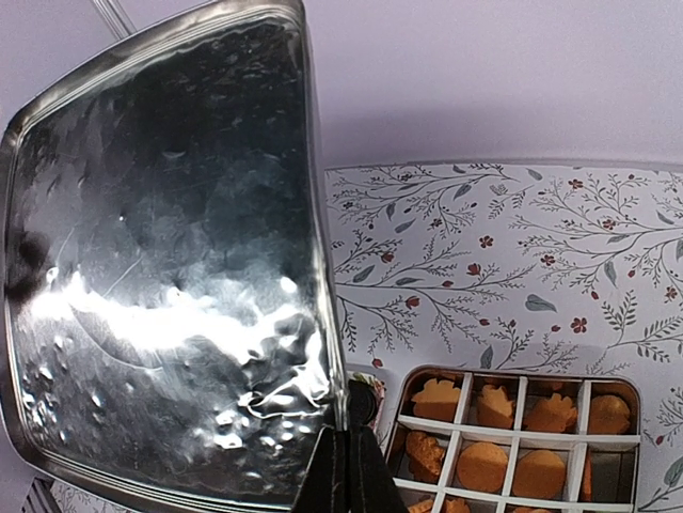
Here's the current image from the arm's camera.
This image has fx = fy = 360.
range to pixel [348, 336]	37.8 cm
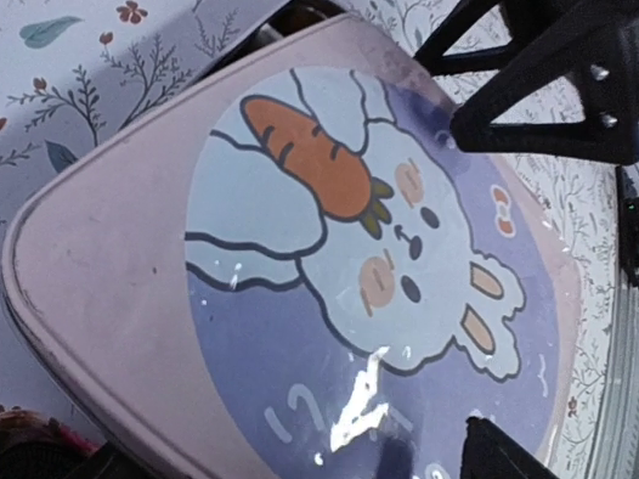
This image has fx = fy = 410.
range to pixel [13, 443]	10.1 cm
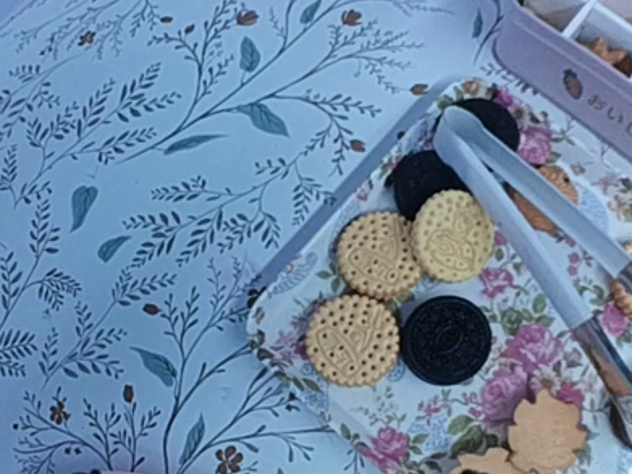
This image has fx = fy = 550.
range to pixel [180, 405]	28.6 cm
